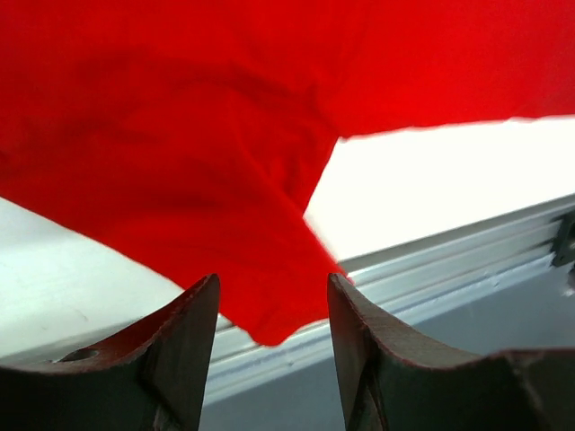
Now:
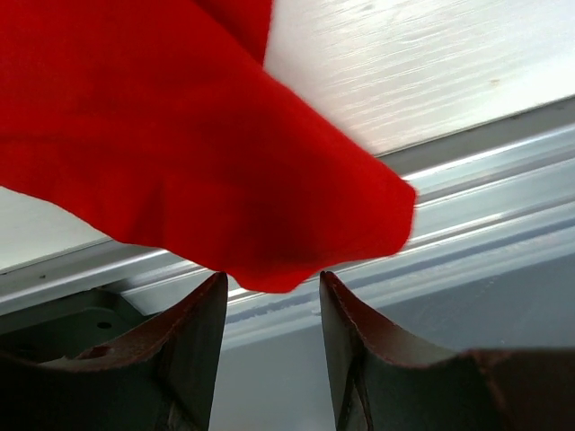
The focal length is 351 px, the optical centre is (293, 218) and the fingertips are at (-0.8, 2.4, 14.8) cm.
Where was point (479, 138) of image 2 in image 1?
[381, 256]
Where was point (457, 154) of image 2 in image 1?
[370, 263]
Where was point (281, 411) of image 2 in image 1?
out of view
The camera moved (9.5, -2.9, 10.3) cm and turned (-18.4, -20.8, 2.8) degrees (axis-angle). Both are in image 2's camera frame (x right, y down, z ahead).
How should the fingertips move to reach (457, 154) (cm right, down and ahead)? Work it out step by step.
Match in image 1: (370, 263)
Lens distortion: small
Without the rotation = (370, 263) rotated by (18.4, 20.8, -2.8) degrees = (525, 138)
Disparity in x = 525 - 457 = 68 px
Pixels from centre = 525 - 293 = 232 px
Depth = (focal length * move right - pixels from centre * move ahead) / disparity = (351 * 9.5 - 232 * 10.3) / 68 = (3334.5 - 2389.6) / 68 = 944.9 / 68 = 13.9 cm
Right of the camera = (x - centre x) * depth / focal length = (457 - 293) * 13.9 / 351 = 6.5 cm
Down from the camera = (y - centre y) * depth / focal length = (154 - 218) * 13.9 / 351 = -2.5 cm
From the fingertips = (right, down, depth) - fingertips = (6.5, -2.5, 13.9) - (-0.8, 2.4, 14.8) = (7.3, -4.9, -0.9) cm
Between the fingers? no
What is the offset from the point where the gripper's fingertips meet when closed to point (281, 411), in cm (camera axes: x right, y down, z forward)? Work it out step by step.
Match in image 1: out of view, so can't triangulate
Depth by eye ~ 30.9 cm
Right of the camera ~ -1.0 cm
Down from the camera ~ 17.2 cm
From the fingertips = (right, down, depth) - fingertips = (-1.0, 17.2, 30.9) - (-0.8, 2.4, 14.8) = (-0.2, 14.8, 16.1) cm
Between the fingers? no
